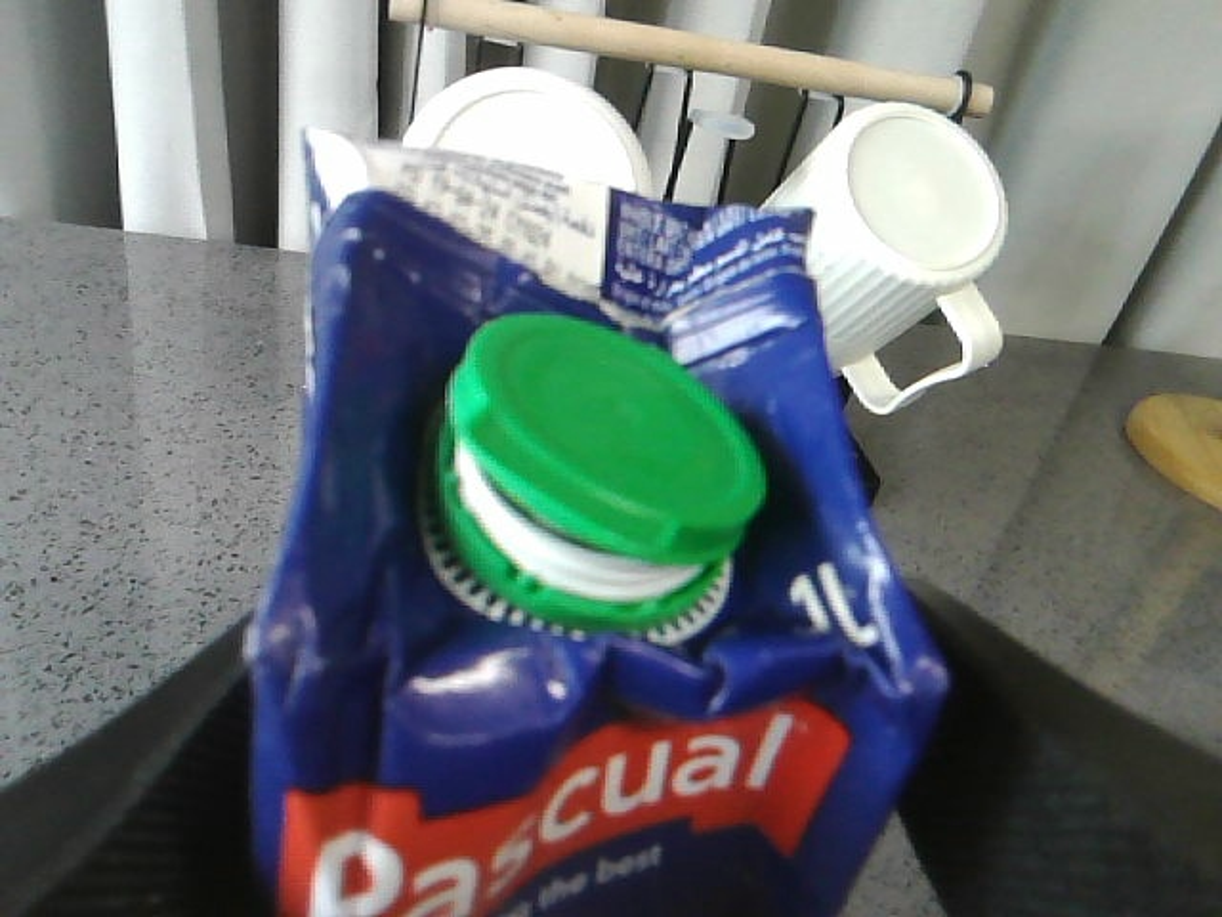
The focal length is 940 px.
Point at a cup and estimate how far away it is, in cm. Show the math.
Position in the image: (524, 115)
Opposite edges: (433, 99), (638, 142)
Size in pixels = √((638 − 433)² + (142 − 99)²) = 209 px
True size ≈ 6.7 cm
Distance from the camera = focal length × true size / size in pixels = 940 × 6.7 / 209 = 30.1 cm
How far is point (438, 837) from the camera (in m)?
0.063
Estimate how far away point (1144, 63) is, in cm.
54.3
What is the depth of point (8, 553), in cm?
31.6
